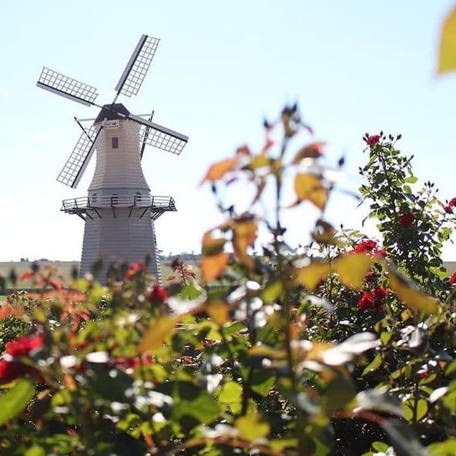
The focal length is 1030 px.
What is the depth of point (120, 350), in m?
0.879
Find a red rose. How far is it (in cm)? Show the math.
Position in the image: (15, 357)
Edges: (0, 379), (36, 335)
Size in the image = sqrt((36 - 0)^2 + (379 - 335)^2) = 57 px
Real size ≈ 4.9 cm
Depth = focal length * real size / size in the image = 1030 * 4.9 / 57 = 88.5 cm
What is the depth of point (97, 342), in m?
0.939
